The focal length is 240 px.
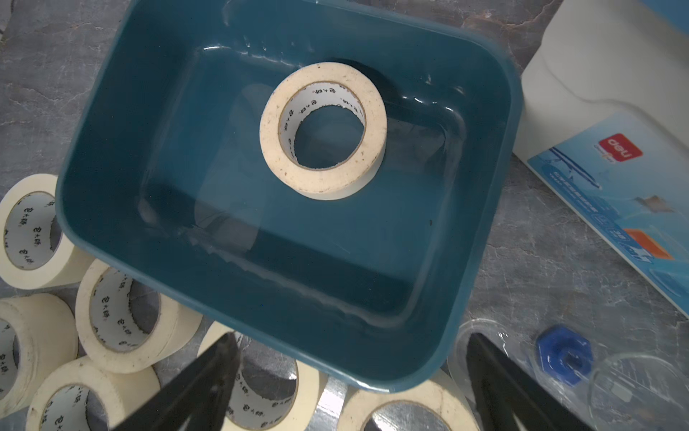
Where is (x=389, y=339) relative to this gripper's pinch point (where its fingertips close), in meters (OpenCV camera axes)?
(0.034, 0.055, 0.116)

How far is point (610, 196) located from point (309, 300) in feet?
0.811

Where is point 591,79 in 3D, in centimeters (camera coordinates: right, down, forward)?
(12.0, -6.0, 12.0)

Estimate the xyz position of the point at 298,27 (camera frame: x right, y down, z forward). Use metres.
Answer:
(-0.048, -0.157, 0.225)

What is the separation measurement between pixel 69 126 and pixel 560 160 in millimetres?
551

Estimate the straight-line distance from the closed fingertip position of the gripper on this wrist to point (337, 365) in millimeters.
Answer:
89

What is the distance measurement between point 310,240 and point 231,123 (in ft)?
0.513

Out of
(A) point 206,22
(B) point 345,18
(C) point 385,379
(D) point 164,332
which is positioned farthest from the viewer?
(A) point 206,22

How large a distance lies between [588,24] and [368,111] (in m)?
0.139

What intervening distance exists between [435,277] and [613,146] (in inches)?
5.47

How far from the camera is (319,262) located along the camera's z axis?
0.245m

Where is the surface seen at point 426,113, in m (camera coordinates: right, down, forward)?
(0.077, -0.089, 0.243)

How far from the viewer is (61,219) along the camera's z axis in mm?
215

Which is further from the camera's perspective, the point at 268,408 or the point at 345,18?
the point at 268,408

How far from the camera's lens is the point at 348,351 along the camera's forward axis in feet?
0.626

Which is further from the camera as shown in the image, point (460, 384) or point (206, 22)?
point (206, 22)

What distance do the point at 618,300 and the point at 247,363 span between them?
1.134 ft

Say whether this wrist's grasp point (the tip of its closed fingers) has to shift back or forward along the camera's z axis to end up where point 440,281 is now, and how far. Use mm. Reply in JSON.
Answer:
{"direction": "forward", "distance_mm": 105}

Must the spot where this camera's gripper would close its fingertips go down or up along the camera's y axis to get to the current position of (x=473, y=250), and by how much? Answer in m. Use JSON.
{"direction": "up", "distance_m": 0.025}

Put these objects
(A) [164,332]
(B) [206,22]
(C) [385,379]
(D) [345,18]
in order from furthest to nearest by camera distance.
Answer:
(B) [206,22] → (A) [164,332] → (D) [345,18] → (C) [385,379]

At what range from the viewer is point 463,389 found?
0.707 ft

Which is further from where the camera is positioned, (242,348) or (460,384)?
(242,348)

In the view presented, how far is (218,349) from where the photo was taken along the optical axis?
3.37 inches

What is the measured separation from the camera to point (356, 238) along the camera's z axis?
0.795 feet

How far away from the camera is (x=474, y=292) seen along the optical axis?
0.735 feet

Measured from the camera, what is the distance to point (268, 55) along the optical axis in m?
0.271

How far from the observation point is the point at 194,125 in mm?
283
